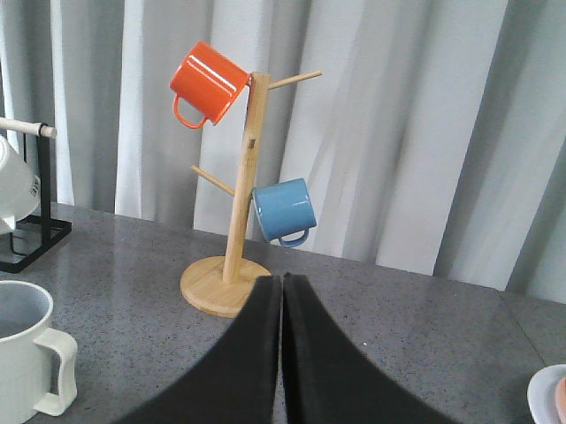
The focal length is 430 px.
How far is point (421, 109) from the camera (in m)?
0.636
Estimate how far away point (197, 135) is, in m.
0.715
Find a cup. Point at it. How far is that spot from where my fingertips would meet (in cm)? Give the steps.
Where the fingertips would meet: pixel (291, 321), depth ≈ 11.7 cm
Cup: pixel (207, 79), depth ≈ 46.9 cm
Forward = object depth - fingertip depth = 46.9 - 11.7 = 35.2 cm
Right of the fingertips ≈ -8.1 cm
Down from the fingertips ≈ -16.3 cm
Straight-line distance = sqrt(forward^2 + right^2 + down^2) = sqrt(35.2^2 + (-8.1)^2 + (-16.3)^2) = 39.6 cm
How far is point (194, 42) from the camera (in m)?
0.648
